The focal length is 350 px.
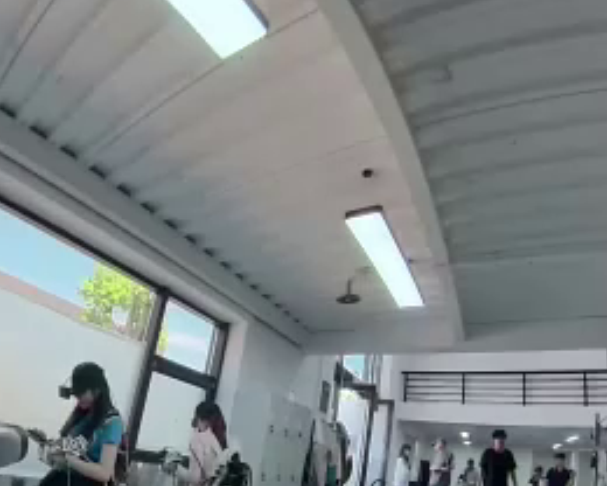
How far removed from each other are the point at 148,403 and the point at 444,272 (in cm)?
261.9

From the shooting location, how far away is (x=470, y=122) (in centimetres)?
183.4

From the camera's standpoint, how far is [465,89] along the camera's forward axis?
5.549 feet

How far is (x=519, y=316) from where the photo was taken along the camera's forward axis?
342.2 centimetres

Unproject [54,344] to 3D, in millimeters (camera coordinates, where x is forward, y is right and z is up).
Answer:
(2051, -1771, -671)

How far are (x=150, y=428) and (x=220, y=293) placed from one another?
141.5cm

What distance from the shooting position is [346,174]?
2.21m

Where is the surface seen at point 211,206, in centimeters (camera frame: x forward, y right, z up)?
(254.3, -65.0, 27.6)

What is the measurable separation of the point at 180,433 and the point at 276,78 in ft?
9.81

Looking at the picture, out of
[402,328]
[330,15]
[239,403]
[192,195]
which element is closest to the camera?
[330,15]

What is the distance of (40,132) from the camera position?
191.5 cm

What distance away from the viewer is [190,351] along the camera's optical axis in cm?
324.0

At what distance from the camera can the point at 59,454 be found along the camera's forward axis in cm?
114.7

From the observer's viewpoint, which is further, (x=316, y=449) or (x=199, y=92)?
(x=316, y=449)

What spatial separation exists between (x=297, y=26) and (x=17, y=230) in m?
2.17

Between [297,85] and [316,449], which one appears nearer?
[297,85]

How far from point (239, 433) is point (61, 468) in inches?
79.36

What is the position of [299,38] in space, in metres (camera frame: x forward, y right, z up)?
(1.533, 0.019, 0.884)

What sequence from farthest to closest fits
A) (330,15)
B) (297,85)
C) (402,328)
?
(402,328), (297,85), (330,15)

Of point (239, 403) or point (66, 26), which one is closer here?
point (66, 26)

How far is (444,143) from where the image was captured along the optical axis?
1976 mm

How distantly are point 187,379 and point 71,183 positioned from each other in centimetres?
204.2

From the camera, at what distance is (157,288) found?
296.5 centimetres
